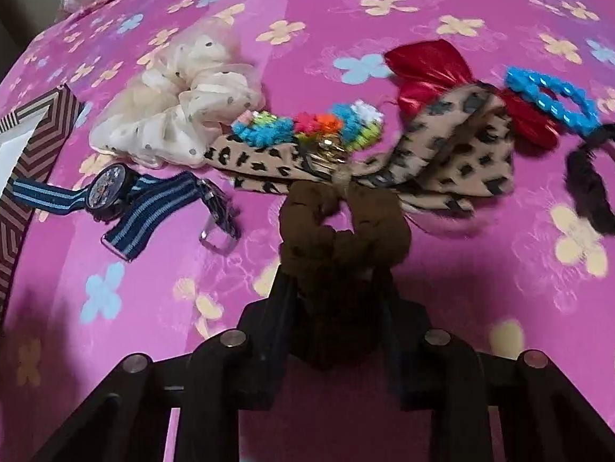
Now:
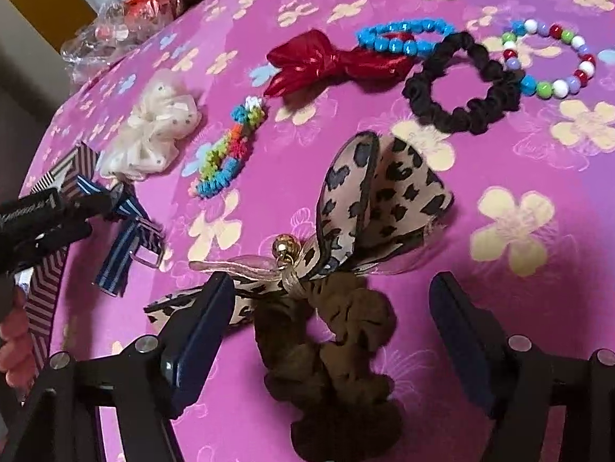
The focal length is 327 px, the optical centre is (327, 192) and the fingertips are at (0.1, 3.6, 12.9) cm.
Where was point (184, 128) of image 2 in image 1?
[238, 111]
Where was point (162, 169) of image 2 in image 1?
[198, 164]
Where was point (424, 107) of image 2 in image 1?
[594, 203]
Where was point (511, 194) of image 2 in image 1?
out of view
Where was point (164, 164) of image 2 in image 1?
[201, 156]
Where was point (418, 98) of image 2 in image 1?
[591, 191]
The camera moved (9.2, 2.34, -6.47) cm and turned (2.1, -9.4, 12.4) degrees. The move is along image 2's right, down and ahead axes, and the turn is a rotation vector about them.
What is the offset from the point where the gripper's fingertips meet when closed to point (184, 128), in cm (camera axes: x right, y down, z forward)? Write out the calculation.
Same point in image 1: (238, 111)
Lens distortion: too large to triangulate
Depth ~ 25.0 cm
Right of the camera ~ -11.9 cm
Down from the camera ~ -5.3 cm
From the fingertips = (right, down, depth) - fingertips = (-11.9, -5.3, 25.0) - (0.1, 3.6, 12.9) = (-12.0, -8.9, 12.1) cm
Between the fingers? no
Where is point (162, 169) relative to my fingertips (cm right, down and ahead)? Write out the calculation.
Same point in image 1: (198, 164)
Lens distortion: too large to triangulate
Depth ~ 24.8 cm
Right of the camera ~ -13.7 cm
Down from the camera ~ -1.9 cm
From the fingertips = (right, down, depth) - fingertips = (-13.7, -1.9, 24.8) - (0.1, 3.6, 12.9) = (-13.8, -5.5, 11.9) cm
Between the fingers? no
